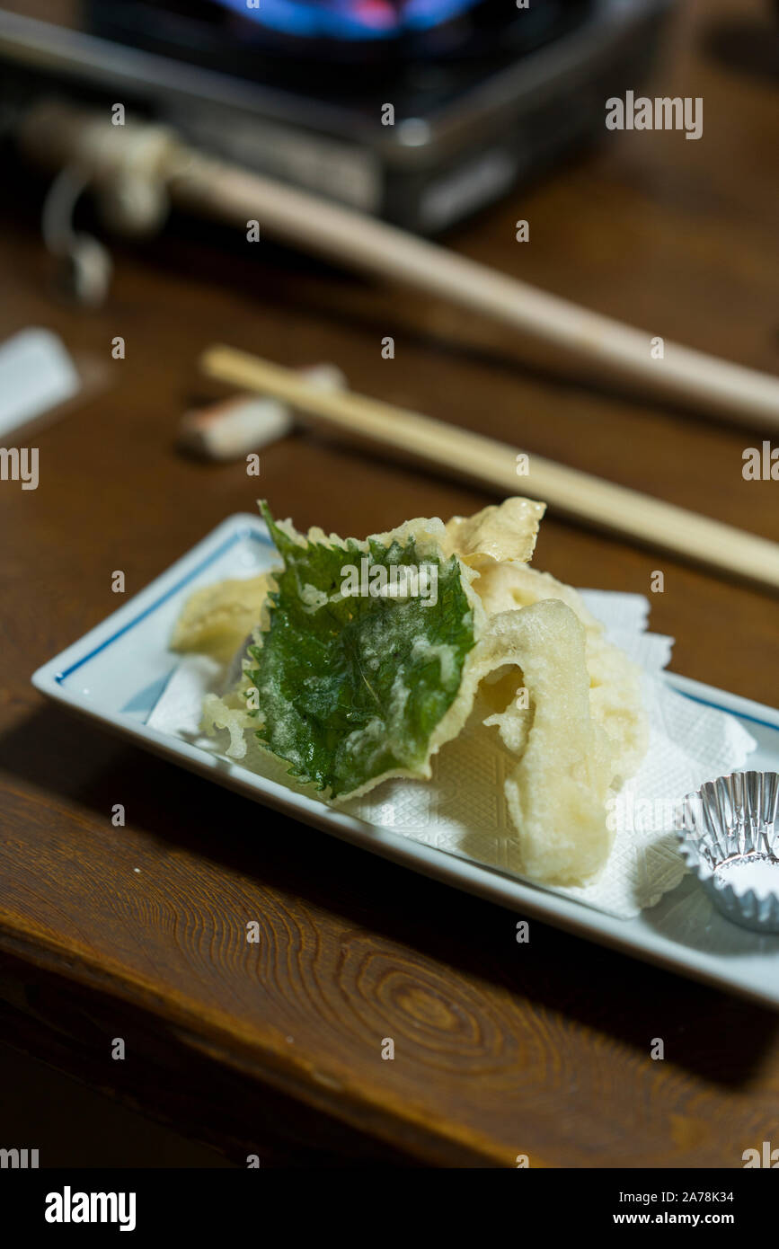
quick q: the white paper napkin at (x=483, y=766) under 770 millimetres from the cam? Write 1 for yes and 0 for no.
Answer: 1
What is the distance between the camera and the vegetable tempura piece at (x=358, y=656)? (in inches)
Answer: approximately 18.9 inches
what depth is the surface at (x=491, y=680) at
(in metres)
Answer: approximately 0.473 metres
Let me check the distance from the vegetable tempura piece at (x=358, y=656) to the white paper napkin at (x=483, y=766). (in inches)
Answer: approximately 1.7 inches
